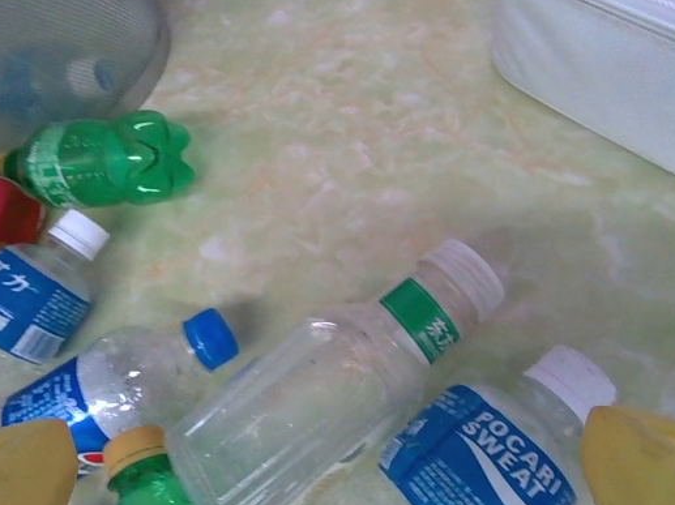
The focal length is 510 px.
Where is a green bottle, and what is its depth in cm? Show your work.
Pixel: (85, 161)
Opposite edges: (86, 119), (95, 205)
Size in pixels = sqrt((95 - 86)**2 + (205 - 119)**2) = 86 px
Physical size ~ 5.7 cm
Distance = focal length * physical size / size in pixels = 510 * 5.7 / 86 = 33.8 cm
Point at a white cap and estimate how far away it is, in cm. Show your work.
Pixel: (564, 369)
Opposite edges: (560, 398), (591, 361)
Size in pixels = sqrt((591 - 560)**2 + (398 - 361)**2) = 48 px
Physical size ~ 2.0 cm
Distance = focal length * physical size / size in pixels = 510 * 2.0 / 48 = 21.2 cm
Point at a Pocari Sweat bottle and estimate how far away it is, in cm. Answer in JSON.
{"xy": [479, 474], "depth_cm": 17.4}
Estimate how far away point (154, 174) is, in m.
0.32
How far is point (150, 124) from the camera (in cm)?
31.8
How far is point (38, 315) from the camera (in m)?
0.29
